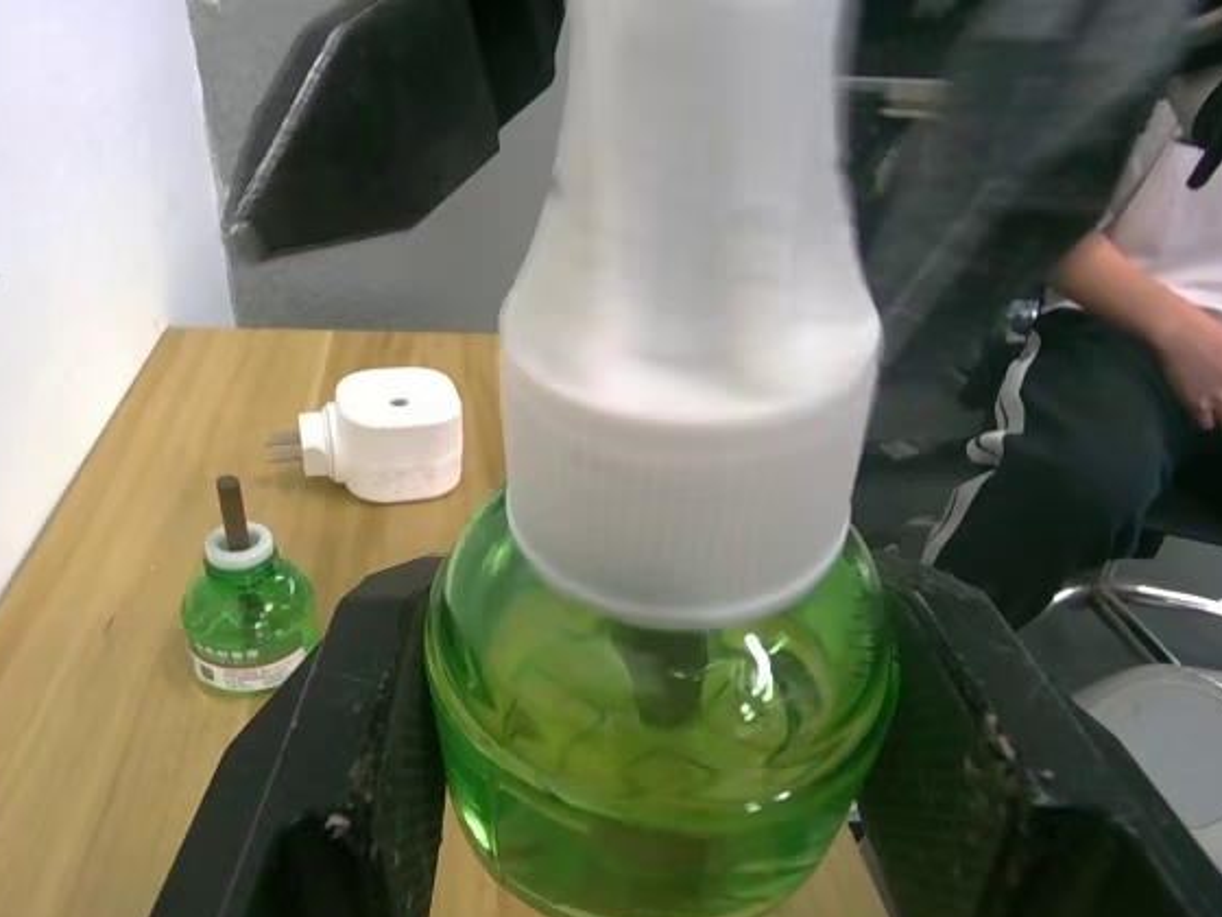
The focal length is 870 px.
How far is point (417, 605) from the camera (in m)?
0.078
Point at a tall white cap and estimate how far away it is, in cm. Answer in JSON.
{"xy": [690, 306], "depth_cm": 5.4}
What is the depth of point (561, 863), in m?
0.073
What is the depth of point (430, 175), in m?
0.105
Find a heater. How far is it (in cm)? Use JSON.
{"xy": [387, 433], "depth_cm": 36.8}
